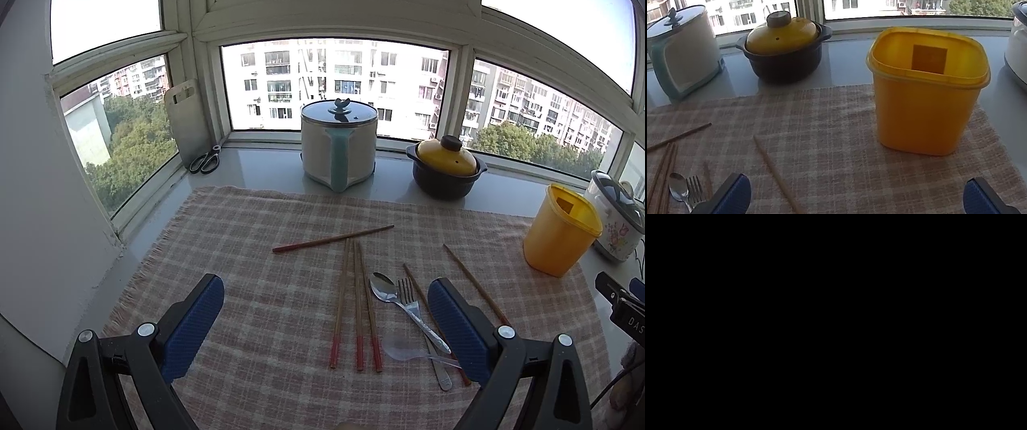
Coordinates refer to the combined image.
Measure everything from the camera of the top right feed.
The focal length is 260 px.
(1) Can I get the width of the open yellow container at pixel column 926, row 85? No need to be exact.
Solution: Something like 12 centimeters.
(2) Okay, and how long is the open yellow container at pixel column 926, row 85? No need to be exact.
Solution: Roughly 17 centimeters at its longest.
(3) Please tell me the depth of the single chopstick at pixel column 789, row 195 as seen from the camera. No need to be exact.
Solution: Estimated at 30 centimeters.
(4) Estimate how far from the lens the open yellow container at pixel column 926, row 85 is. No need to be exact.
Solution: 26 centimeters.
